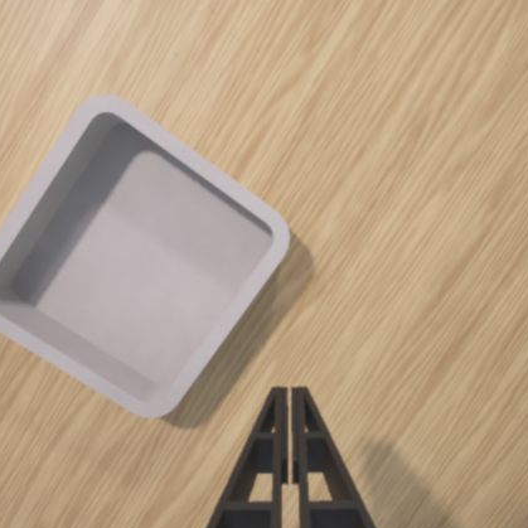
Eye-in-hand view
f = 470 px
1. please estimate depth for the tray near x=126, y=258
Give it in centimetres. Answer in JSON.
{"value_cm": 24}
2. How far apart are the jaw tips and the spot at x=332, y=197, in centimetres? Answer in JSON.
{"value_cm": 12}
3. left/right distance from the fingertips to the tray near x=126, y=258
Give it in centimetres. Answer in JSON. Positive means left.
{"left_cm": 8}
